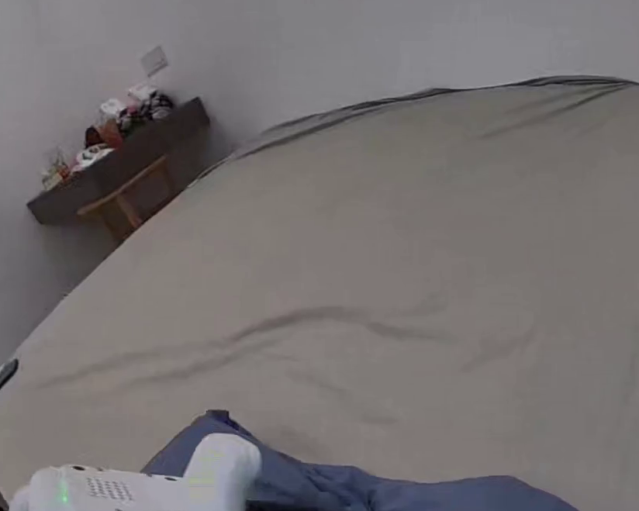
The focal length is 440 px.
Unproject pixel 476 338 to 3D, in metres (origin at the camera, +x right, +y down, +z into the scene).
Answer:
(0.165, 0.086, 0.438)

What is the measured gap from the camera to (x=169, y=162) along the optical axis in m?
1.844

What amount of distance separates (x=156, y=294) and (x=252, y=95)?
114.3cm

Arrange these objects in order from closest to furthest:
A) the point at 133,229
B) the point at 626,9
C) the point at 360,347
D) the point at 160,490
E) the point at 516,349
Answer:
the point at 160,490 < the point at 516,349 < the point at 360,347 < the point at 626,9 < the point at 133,229

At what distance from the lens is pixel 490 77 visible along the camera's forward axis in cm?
124.7

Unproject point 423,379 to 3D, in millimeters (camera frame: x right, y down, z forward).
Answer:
(103, 124, 422)

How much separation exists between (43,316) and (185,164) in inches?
45.59

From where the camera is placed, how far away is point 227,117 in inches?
74.98

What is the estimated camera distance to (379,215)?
761 millimetres

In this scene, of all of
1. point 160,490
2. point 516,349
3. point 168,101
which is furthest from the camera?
point 168,101

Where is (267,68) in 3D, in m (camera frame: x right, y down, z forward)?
(-0.227, -0.725, 1.653)

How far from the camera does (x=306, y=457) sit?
1.316ft

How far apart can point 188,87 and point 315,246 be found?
149.7 centimetres

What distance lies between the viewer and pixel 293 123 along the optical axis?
167.5 centimetres

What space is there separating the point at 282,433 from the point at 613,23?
128.7 centimetres

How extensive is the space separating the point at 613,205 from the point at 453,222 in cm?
24.4

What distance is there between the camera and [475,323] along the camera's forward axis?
0.457 m

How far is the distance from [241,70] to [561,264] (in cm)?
157.7

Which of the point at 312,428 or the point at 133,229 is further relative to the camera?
the point at 133,229

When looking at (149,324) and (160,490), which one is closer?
(160,490)

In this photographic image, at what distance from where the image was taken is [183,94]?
1.946m

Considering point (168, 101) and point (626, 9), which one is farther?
point (168, 101)

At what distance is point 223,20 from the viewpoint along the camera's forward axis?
1605 millimetres
